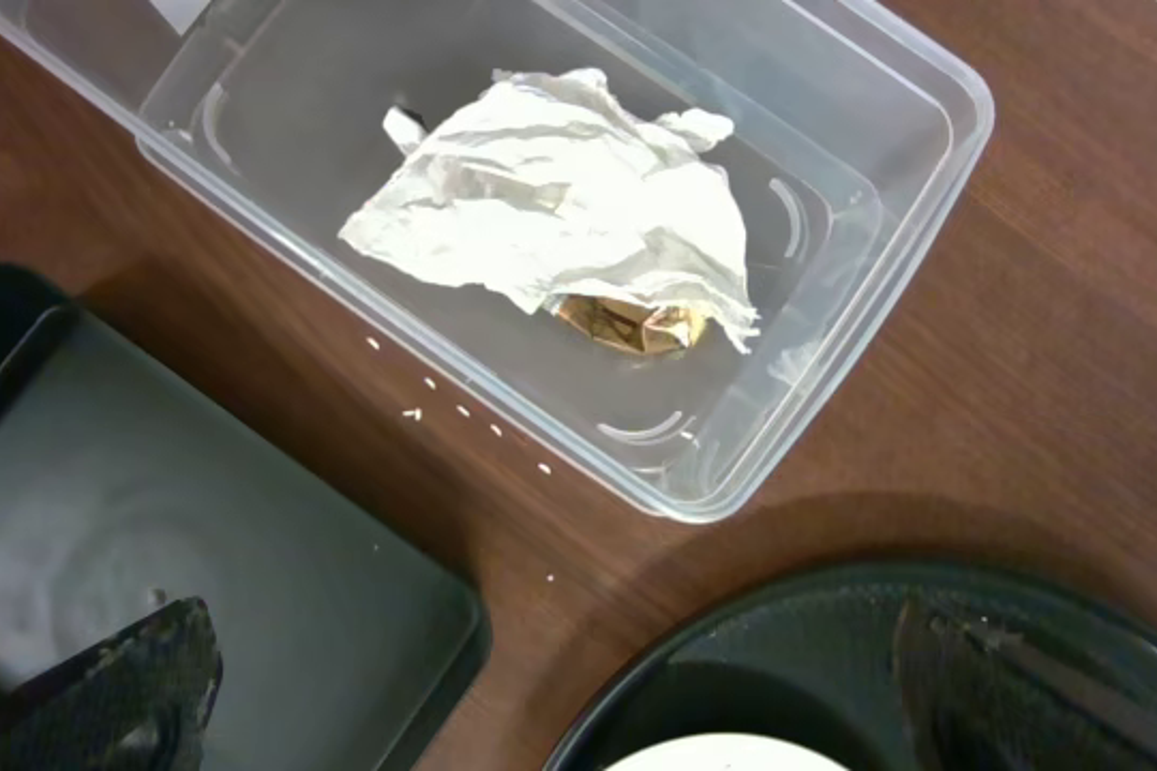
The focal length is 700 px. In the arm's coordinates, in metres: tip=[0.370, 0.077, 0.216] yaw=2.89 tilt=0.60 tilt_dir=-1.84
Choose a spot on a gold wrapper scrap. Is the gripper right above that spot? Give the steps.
Gold wrapper scrap: at (641, 330)
Spot straight below the gripper: (551, 533)
Offset right in the picture ~ 0.038 m
Offset up in the picture ~ 0.087 m
Picture right, in the arm's axes = (cos(yaw), sin(yaw)) = (cos(2.89), sin(2.89)) = (-0.969, 0.249)
Picture up, in the arm's axes = (-sin(yaw), cos(yaw)) = (-0.249, -0.969)
Move = offset right * picture right + offset up * picture up = 0.038 * (-0.969, 0.249) + 0.087 * (-0.249, -0.969) = (-0.058, -0.075) m
Target = tip + move = (0.370, 0.077) + (-0.058, -0.075) = (0.312, 0.002) m
Distance to move = sqrt((-0.058)**2 + (-0.075)**2) = 0.095 m
Lined up (within 0.02 m)? 0.095 >= 0.02, so no
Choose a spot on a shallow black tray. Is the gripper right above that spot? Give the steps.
Shallow black tray: at (770, 671)
Spot straight below the gripper: (551, 533)
Offset right in the picture ~ 0.099 m
Offset up in the picture ~ -0.060 m
Picture right, in the arm's axes = (cos(yaw), sin(yaw)) = (cos(2.89), sin(2.89)) = (-0.969, 0.249)
Picture up, in the arm's axes = (-sin(yaw), cos(yaw)) = (-0.249, -0.969)
Move = offset right * picture right + offset up * picture up = 0.099 * (-0.969, 0.249) + (-0.060) * (-0.249, -0.969) = (-0.081, 0.083) m
Target = tip + move = (0.370, 0.077) + (-0.081, 0.083) = (0.289, 0.160) m
Distance to move = sqrt((-0.081)**2 + 0.083**2) = 0.116 m
Lined up (within 0.02 m)? 0.116 >= 0.02, so no
